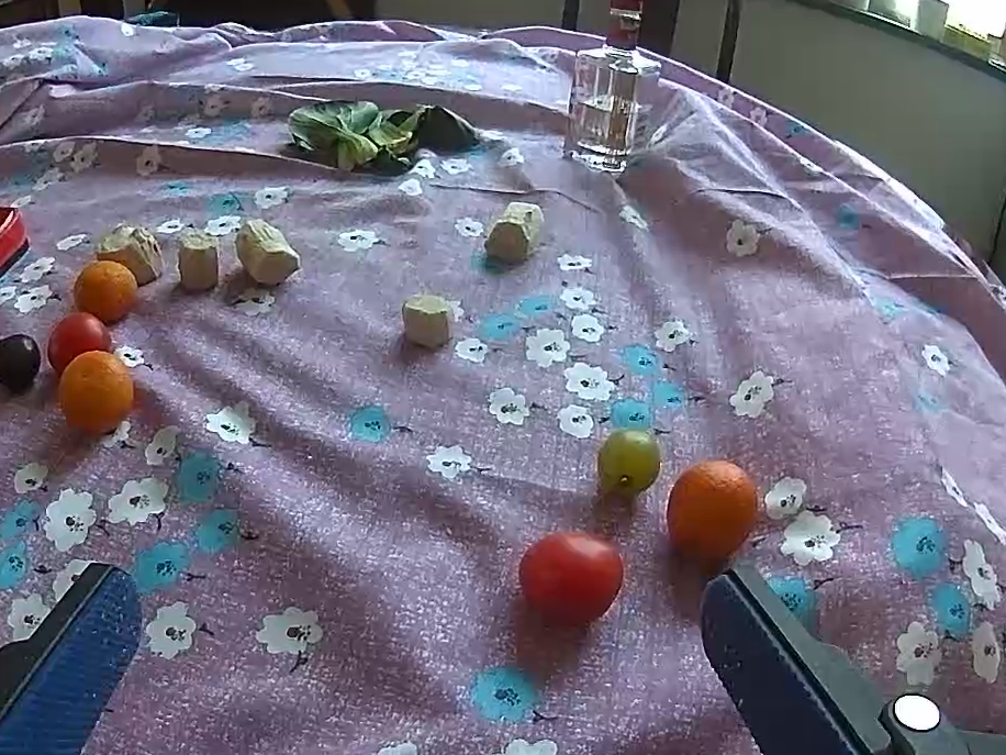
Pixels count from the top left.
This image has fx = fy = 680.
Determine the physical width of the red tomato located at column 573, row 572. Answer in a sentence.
A gripper closing on the red tomato located at column 573, row 572 needs an opening of about 3.4 cm.
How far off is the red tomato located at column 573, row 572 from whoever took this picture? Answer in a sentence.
From the viewpoint of this photo, the red tomato located at column 573, row 572 is 20.6 cm away.
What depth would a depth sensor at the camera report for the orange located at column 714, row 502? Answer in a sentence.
From the look of it, the orange located at column 714, row 502 is 22.2 cm from the camera.
